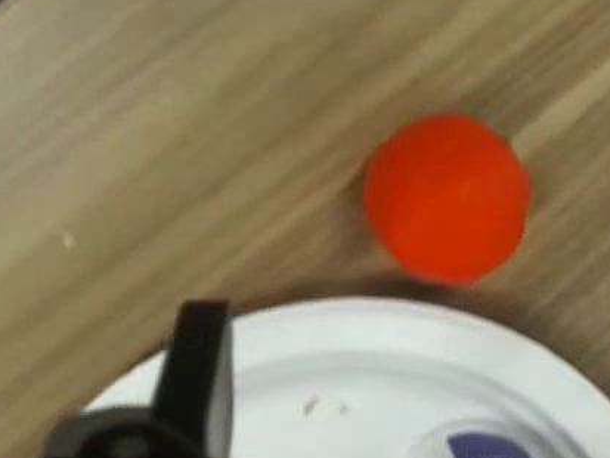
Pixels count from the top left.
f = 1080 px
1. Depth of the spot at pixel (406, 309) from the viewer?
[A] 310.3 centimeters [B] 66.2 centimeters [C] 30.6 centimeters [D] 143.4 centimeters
[C]
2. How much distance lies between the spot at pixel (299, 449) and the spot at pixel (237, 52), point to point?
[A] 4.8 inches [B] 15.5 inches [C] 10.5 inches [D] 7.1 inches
[A]
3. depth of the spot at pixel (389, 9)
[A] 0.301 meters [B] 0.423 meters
[A]
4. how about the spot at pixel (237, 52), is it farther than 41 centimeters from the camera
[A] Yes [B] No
[B]
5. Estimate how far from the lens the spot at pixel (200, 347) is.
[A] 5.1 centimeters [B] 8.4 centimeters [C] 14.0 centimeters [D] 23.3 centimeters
[C]
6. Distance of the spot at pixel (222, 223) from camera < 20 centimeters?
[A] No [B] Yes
[A]
